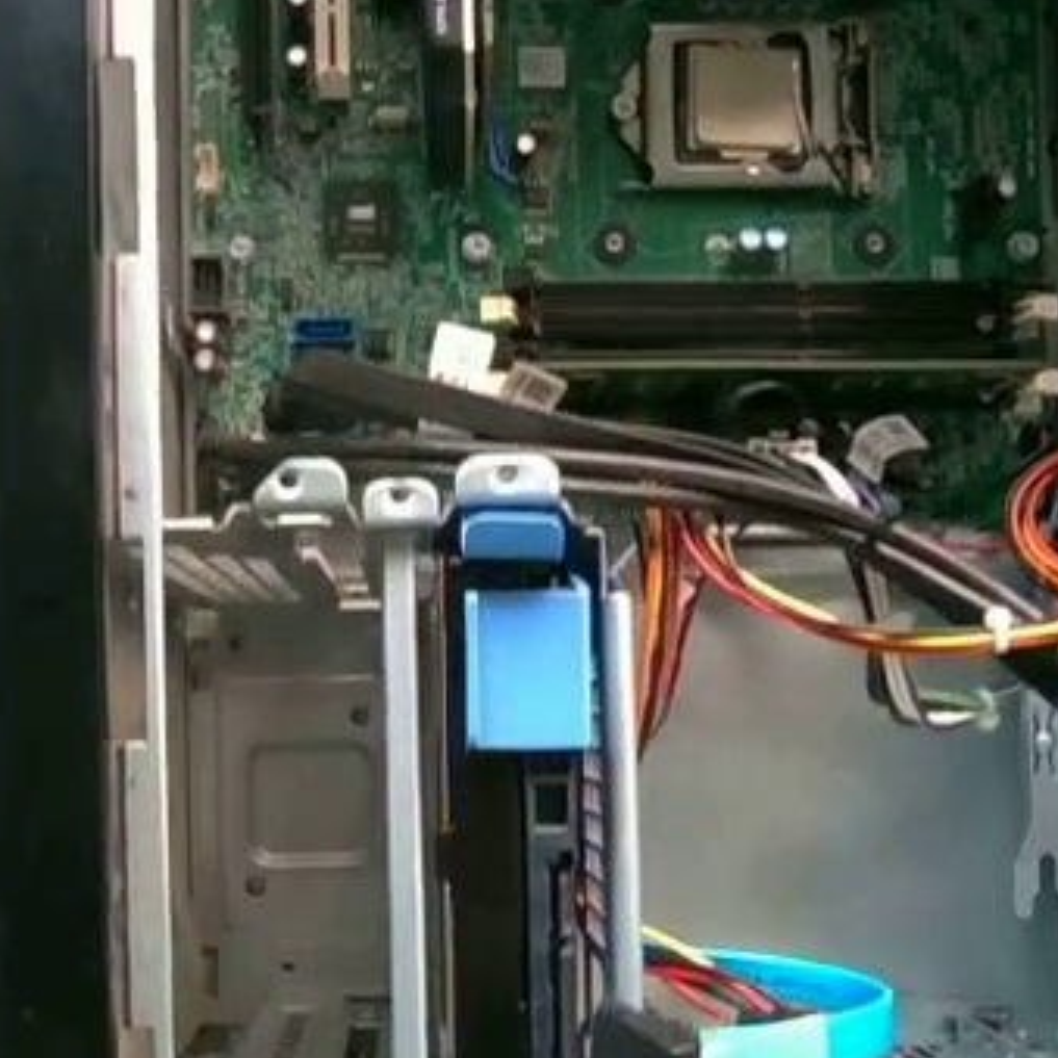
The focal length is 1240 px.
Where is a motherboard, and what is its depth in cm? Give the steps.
Location: (728, 176)
Endpoints: (191, 216), (1047, 216)
Apparent size = 1047 − 191 = 856 px
True size ≈ 24.4 cm
Depth = focal length × true size / apparent size = 1240 × 24.4 / 856 = 35.3 cm
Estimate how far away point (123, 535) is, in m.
0.192
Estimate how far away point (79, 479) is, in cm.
18.4
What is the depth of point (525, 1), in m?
0.347
